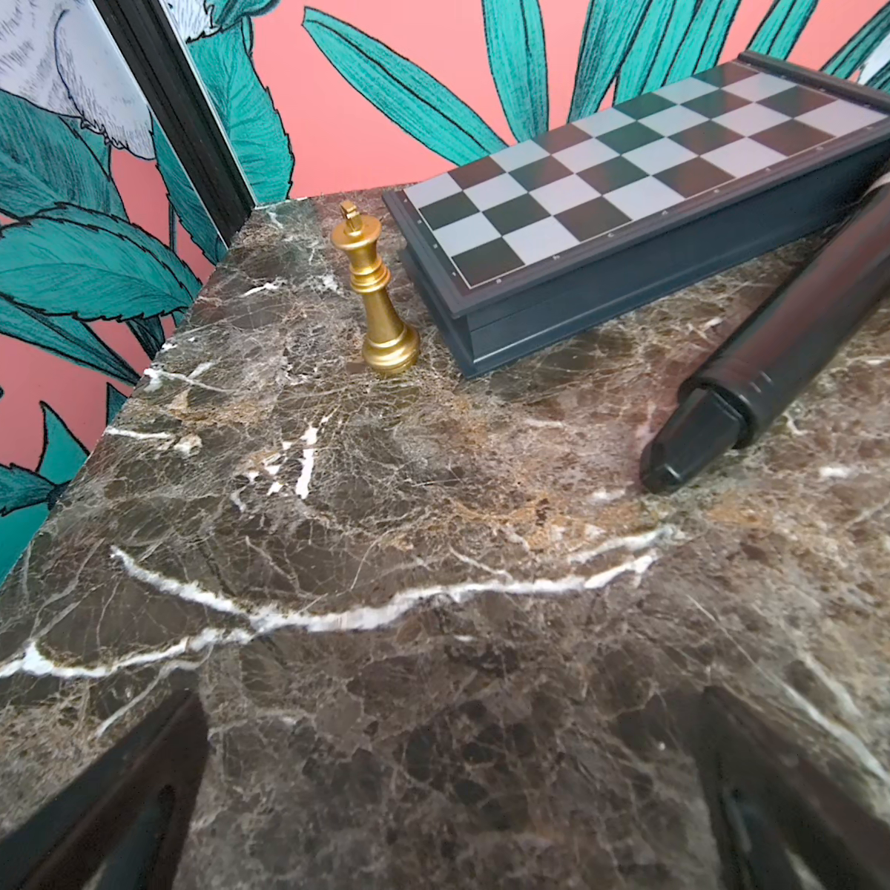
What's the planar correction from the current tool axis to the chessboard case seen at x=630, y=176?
right: 3.8 inches, then up: 3.2 inches

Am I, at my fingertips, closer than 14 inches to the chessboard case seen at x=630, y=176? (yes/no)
yes

